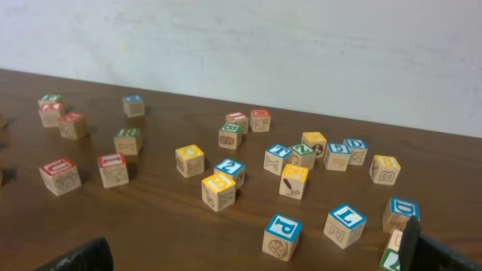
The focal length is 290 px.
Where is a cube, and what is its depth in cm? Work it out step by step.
Pixel: (281, 236)
Opposite edges: (273, 256), (288, 217)
Apparent size = √((288 − 273)² + (256 − 217)²) = 42 px
Physical size ≈ 4.2 cm
Depth = focal length × physical size ÷ apparent size = 290 × 4.2 ÷ 42 = 29.0 cm
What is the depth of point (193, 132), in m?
0.502
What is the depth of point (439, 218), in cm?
36.7
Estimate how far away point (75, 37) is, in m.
0.620
